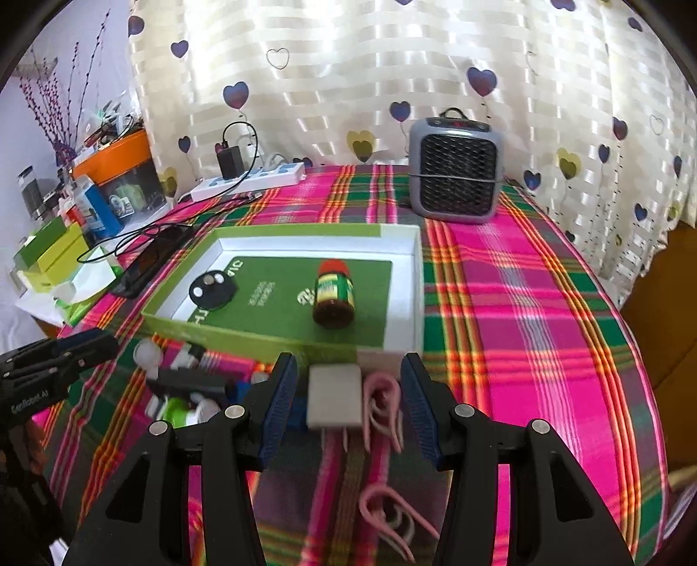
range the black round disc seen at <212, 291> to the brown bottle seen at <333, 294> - 12.7 cm.
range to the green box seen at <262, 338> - 16.6 cm.
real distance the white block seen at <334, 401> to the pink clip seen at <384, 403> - 3.0 cm.
